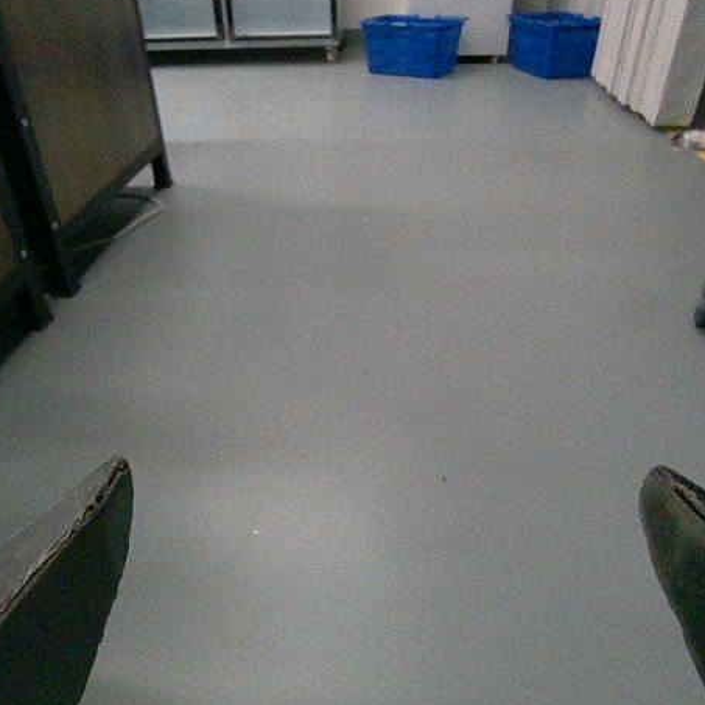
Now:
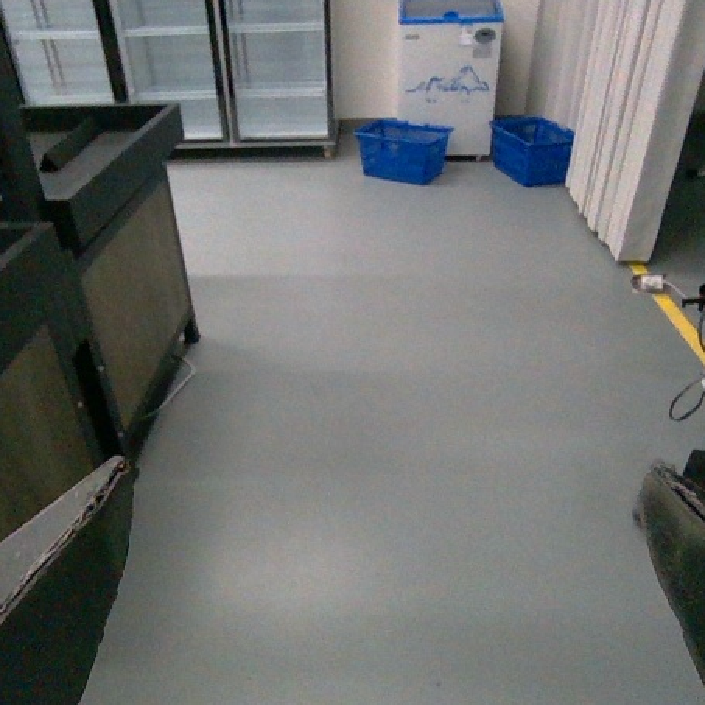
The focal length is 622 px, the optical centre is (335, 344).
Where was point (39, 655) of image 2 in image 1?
on the gripper
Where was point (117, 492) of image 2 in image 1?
on the gripper
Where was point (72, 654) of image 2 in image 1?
on the gripper
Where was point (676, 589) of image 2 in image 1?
on the gripper
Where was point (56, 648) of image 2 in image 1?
on the gripper
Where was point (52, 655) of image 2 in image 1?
on the gripper
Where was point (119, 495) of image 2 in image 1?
on the gripper
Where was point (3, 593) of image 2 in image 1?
on the gripper
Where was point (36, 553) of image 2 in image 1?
on the gripper
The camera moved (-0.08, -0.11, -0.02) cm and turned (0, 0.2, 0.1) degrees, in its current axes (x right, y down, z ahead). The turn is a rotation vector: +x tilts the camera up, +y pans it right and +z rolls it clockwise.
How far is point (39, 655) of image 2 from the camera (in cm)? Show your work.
Match in image 1: it moves with the camera, so can't triangulate
Depth ≈ 7.4 cm
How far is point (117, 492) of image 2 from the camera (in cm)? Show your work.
Match in image 1: it moves with the camera, so can't triangulate
Depth ≈ 9.2 cm
